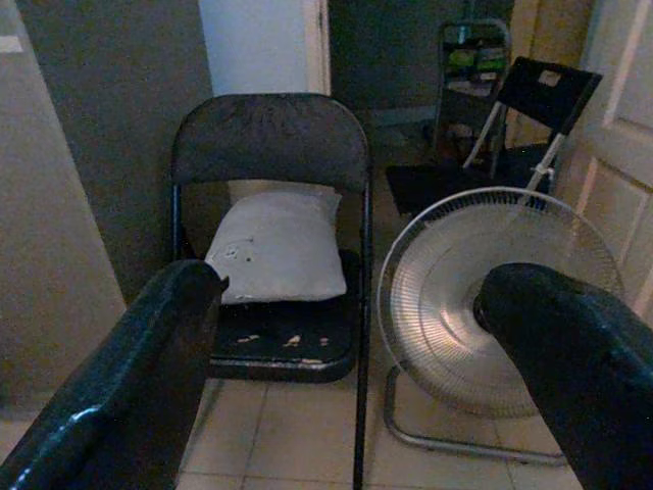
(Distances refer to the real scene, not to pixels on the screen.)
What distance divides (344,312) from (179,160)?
1.500 feet

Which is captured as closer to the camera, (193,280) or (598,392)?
(598,392)

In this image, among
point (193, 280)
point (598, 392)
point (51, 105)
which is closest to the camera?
point (598, 392)

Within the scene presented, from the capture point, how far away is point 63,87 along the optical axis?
2.035ft

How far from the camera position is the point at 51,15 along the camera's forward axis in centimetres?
59.4

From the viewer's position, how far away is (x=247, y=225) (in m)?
0.83

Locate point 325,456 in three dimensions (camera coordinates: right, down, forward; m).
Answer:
(0.001, 0.475, 0.912)

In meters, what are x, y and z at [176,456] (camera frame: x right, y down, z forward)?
(-0.026, 0.038, 0.073)

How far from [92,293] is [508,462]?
93.7 centimetres

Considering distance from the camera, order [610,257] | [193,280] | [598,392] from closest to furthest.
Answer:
[598,392]
[193,280]
[610,257]

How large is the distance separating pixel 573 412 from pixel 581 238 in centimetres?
83.3

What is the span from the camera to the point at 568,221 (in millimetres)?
779

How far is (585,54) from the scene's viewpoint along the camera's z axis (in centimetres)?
108.9

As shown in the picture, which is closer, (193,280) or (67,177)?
(193,280)

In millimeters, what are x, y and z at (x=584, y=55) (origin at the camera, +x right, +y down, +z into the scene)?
(683, -488, 1096)

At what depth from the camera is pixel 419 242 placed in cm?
83.8

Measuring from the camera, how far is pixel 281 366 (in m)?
0.68

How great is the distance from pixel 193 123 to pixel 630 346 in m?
0.88

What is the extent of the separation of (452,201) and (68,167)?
68.9cm

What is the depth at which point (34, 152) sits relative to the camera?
2.204ft

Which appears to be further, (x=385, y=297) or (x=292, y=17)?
(x=292, y=17)

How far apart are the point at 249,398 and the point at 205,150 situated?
0.62m

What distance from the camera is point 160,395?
0.07 m
